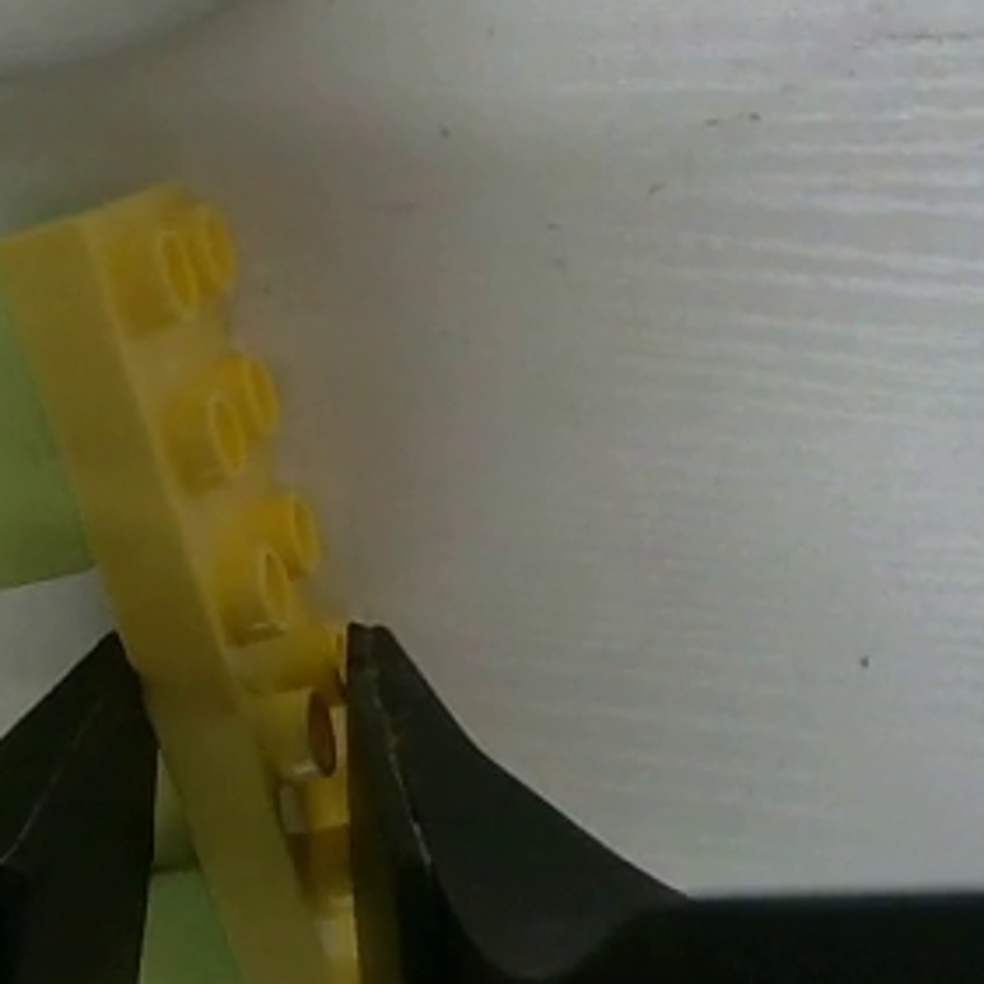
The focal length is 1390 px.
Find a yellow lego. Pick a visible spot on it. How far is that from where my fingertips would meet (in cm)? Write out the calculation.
Where the fingertips would meet: pixel (252, 658), depth ≈ 14.9 cm
Yellow lego: pixel (159, 407), depth ≈ 12.9 cm
Ahead = object depth − fingertip depth = 12.9 − 14.9 = -2.0 cm
Right of the fingertips ≈ -0.8 cm
Down from the fingertips ≈ -2.6 cm
Straight-line distance = √(ahead² + right² + down²) = √((-2.0)² + (-0.8)² + (-2.6)²) = 3.4 cm
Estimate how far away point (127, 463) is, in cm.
12.7
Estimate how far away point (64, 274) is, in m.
0.124
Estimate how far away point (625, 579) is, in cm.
15.4
